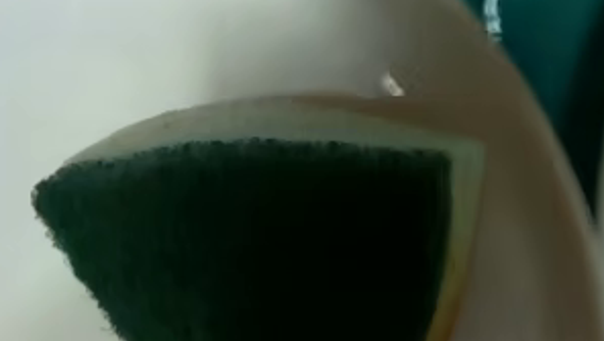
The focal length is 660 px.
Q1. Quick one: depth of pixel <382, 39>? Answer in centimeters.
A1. About 10.7 cm

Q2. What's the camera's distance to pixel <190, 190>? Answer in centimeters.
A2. About 7.4 cm

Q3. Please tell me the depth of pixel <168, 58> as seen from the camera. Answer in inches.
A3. About 4.9 in

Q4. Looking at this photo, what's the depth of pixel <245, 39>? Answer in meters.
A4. About 0.119 m

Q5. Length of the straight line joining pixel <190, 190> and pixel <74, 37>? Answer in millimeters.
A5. About 68 mm

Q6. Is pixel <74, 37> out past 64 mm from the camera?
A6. Yep

